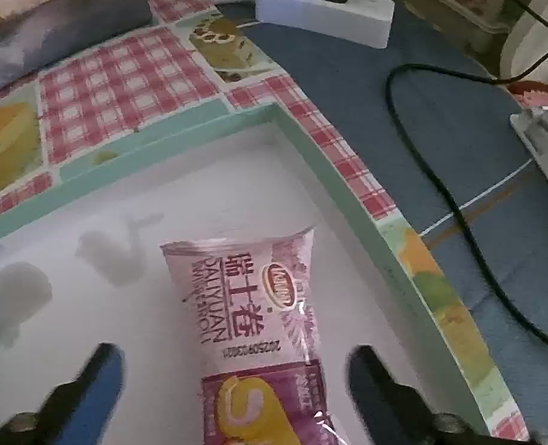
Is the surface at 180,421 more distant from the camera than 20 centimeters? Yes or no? No.
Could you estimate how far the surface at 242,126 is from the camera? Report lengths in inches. 7.5
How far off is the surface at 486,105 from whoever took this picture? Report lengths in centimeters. 24.6
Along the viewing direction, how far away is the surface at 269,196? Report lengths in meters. 0.190
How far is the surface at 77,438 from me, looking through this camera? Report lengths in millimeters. 65
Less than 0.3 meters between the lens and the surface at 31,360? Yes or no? Yes.
